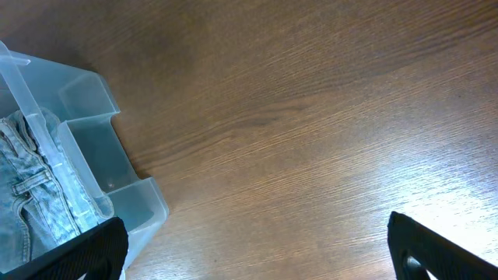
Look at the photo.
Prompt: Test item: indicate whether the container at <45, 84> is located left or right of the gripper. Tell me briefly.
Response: Left, I think.

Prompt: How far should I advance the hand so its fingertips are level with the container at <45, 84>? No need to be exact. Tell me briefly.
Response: Still 9 inches.

